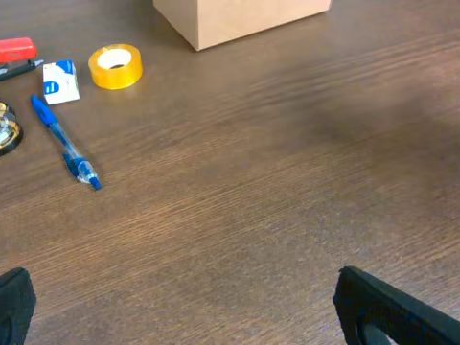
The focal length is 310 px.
To grasp the yellow tape roll seen at (x=116, y=66), the gripper must open about 2.0 inches.
Comparing the pen seen at (x=78, y=164) and the yellow tape roll seen at (x=116, y=66), the smaller distance from the camera belongs to the pen.
